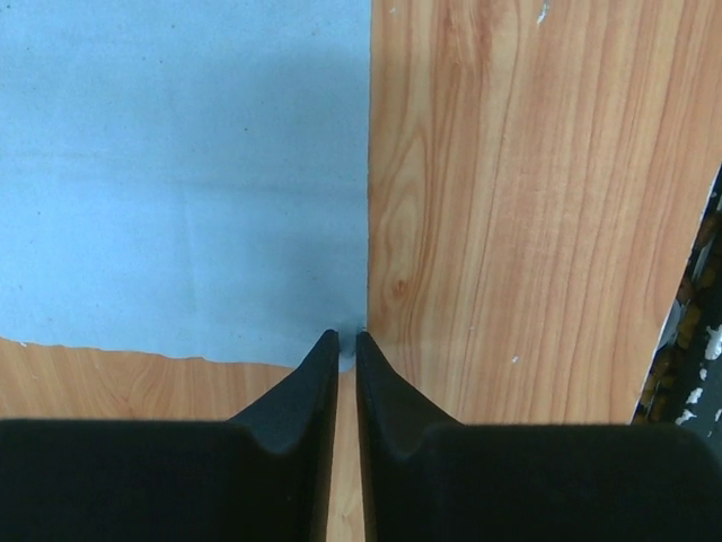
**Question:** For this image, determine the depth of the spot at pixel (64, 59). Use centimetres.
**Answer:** 12.6 centimetres

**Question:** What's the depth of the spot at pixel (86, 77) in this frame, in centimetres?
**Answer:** 12.7 centimetres

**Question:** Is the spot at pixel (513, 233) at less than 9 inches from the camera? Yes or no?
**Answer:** yes

